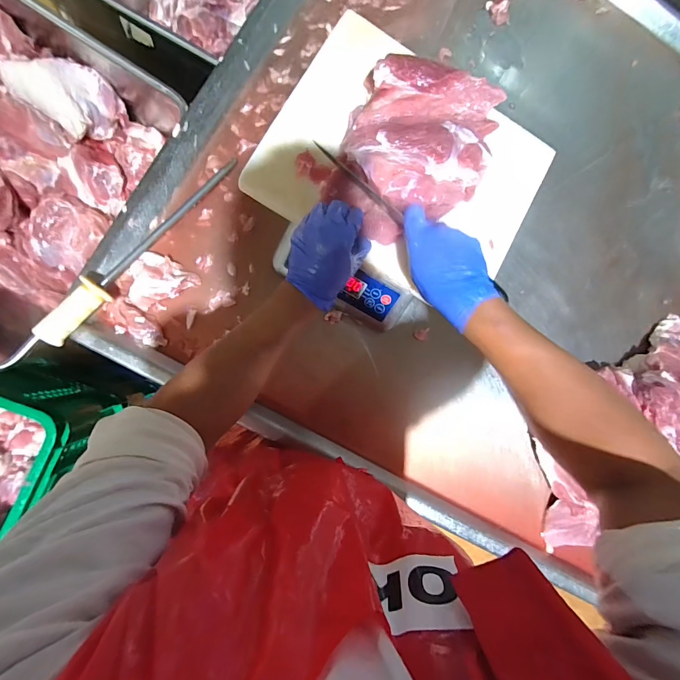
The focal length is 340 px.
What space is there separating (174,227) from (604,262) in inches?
31.45

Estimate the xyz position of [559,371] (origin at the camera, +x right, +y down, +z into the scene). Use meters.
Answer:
(0.203, 0.029, 0.317)

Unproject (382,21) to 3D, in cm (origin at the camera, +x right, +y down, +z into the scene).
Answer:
(8.0, -59.3, 63.6)

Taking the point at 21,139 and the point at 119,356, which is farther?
the point at 21,139

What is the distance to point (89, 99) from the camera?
2.578 ft

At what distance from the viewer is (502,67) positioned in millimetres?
665

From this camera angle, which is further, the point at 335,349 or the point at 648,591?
the point at 335,349

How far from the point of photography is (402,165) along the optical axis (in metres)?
0.403

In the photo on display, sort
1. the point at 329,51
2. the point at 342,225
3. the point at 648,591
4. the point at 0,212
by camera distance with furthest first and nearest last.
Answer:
the point at 0,212 → the point at 329,51 → the point at 342,225 → the point at 648,591

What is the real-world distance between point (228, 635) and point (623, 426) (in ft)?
1.055

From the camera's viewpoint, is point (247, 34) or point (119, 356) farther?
point (247, 34)

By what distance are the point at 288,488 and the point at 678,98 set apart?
107.5cm

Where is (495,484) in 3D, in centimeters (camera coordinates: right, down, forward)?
(28.7, 26.6, 63.1)

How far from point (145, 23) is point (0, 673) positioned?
102.7 cm

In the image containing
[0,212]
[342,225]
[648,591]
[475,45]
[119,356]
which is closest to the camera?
[648,591]

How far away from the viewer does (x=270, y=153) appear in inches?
17.48

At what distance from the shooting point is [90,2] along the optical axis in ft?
2.430

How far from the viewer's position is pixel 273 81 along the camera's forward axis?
1.955 ft

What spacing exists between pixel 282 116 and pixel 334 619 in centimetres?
52.6

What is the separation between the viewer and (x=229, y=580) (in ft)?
0.676

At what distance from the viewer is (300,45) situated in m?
0.609

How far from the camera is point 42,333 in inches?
18.61

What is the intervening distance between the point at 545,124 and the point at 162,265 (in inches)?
30.39
